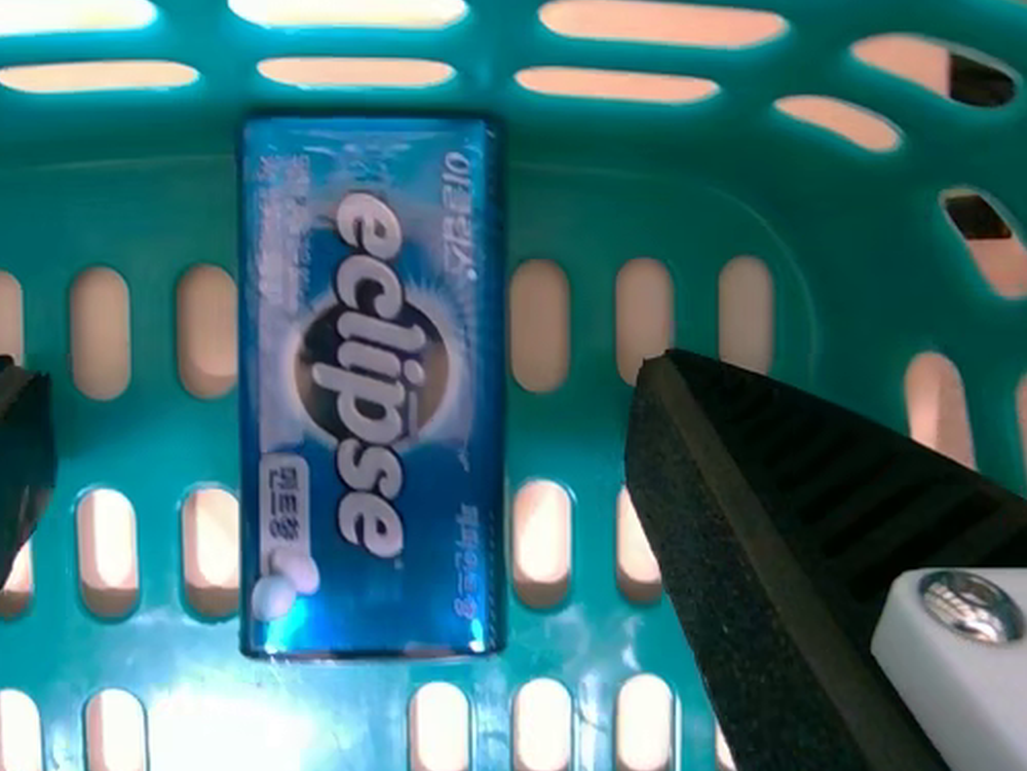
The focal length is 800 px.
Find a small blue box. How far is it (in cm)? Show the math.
Pixel: (372, 216)
Edge pixels: (373, 118), (373, 654)
Span in the image = 654 - 118 = 536 px
Actual span ≈ 7.6 cm
Distance = focal length · actual span / span in the image = 800 · 7.6 / 536 = 11.3 cm
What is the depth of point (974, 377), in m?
0.109
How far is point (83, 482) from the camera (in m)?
0.137
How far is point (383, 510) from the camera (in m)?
0.113
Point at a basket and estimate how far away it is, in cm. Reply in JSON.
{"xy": [707, 23], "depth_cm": 8.7}
